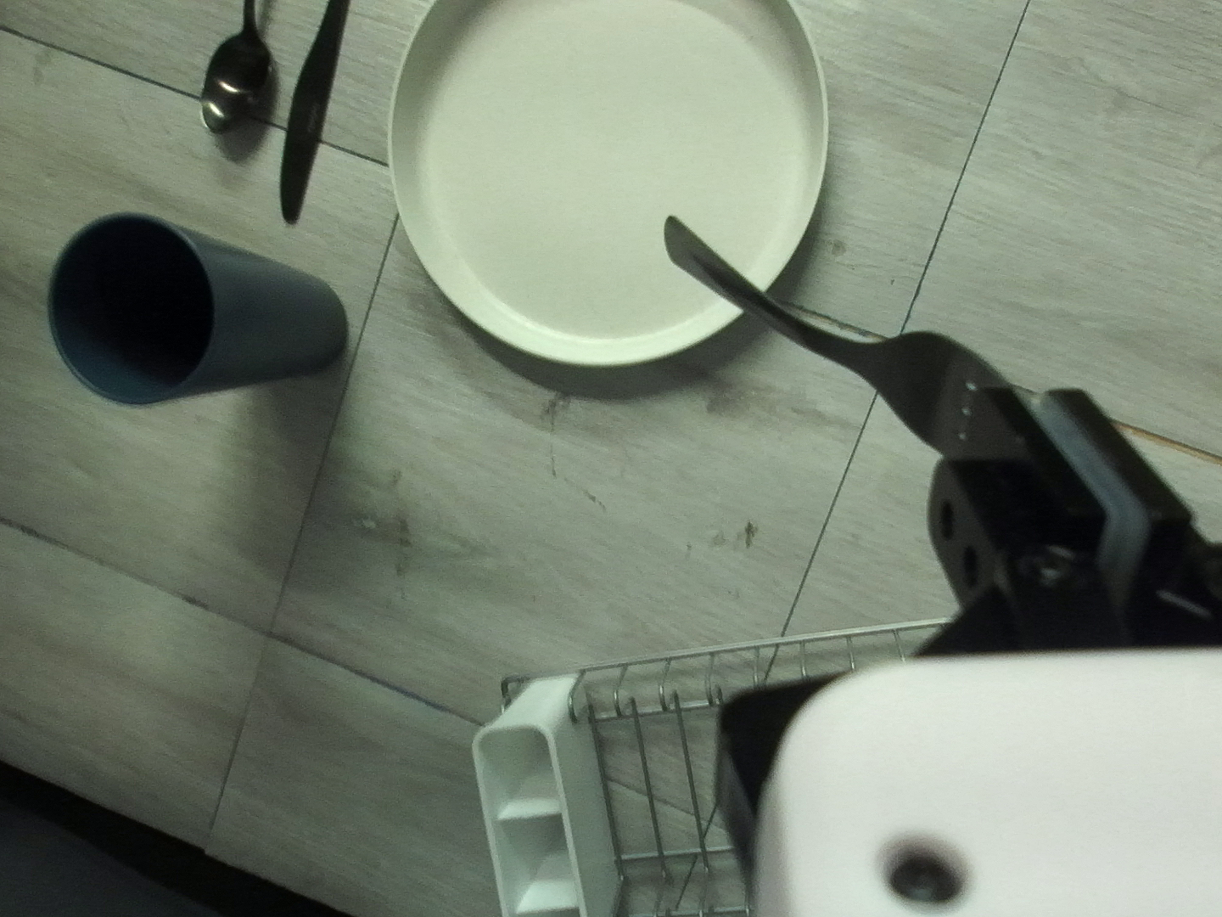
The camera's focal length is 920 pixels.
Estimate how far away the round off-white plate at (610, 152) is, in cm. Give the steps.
Real size ≈ 24.8 cm
Opposite edges: (394, 183), (821, 183)
Size in pixels = 821 - 394 = 427 px
Depth = focal length * real size / size in pixels = 920 * 24.8 / 427 = 53.4 cm
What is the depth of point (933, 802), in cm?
7.1
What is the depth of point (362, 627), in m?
0.590
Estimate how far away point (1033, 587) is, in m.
0.111
